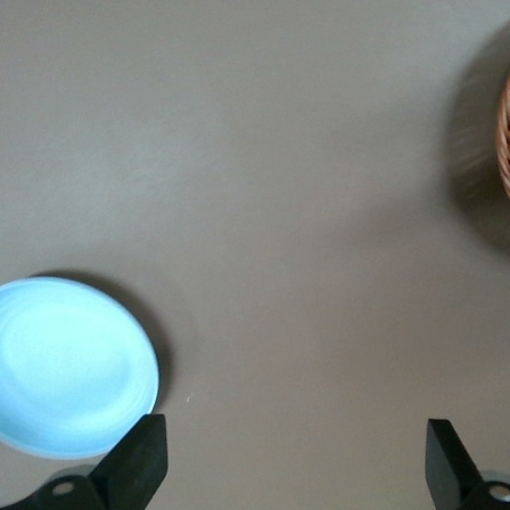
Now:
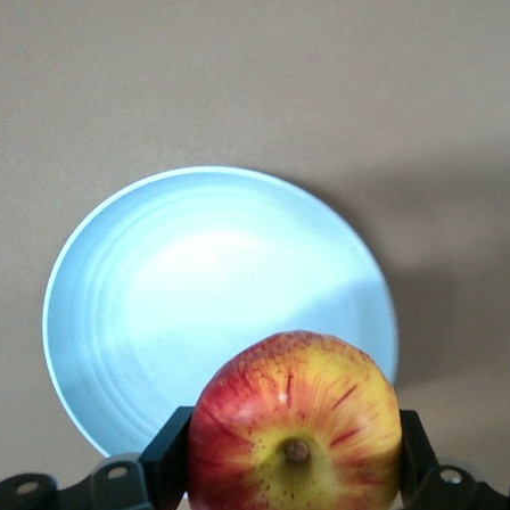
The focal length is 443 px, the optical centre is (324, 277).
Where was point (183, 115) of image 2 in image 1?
[10, 246]
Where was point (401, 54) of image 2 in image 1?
[126, 197]
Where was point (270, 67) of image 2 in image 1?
[53, 214]
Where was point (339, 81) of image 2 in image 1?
[95, 216]
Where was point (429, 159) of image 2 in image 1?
[157, 251]
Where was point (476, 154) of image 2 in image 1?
[183, 244]
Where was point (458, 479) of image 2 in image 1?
on the gripper
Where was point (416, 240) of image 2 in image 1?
[162, 296]
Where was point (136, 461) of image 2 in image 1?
on the gripper
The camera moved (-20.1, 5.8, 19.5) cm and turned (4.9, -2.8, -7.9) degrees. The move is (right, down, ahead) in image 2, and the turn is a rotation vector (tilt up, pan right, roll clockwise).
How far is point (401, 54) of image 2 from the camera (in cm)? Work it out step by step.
In image 1: (126, 197)
Lens distortion: small
Corrected for the turn = (126, 197) rotated by (-4.9, 2.8, 7.9) degrees = (164, 213)
Parallax in x = 164 - 401 = -237 px
Pixels from centre = 164 - 324 = -160 px
Depth = (focal length × move right - pixels from centre × move ahead) / parallax = (443 × (-20.1) - (-160) × 19.5) / (-237) = (-8904.3 - (-3120)) / (-237) = -5784.3 / (-237) = 24.4 cm
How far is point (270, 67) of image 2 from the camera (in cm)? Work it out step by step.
In image 1: (53, 214)
Lens distortion: small
Corrected for the turn = (53, 214) rotated by (-4.9, 2.8, 7.9) degrees = (93, 220)
Parallax in x = 93 - 270 = -177 px
Pixels from centre = 93 - 324 = -231 px
Depth = (focal length × move right - pixels from centre × move ahead) / parallax = (443 × (-20.1) - (-231) × 19.5) / (-177) = (-8904.3 - (-4504.5)) / (-177) = -4399.8 / (-177) = 24.9 cm
